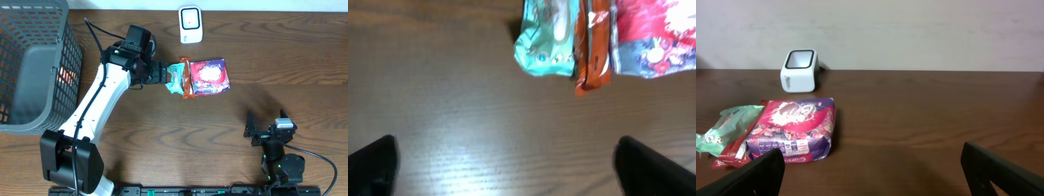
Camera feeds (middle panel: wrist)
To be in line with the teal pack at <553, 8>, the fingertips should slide 39 mm to the right.
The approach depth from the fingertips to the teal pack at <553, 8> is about 128 mm.
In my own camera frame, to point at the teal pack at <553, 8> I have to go up.
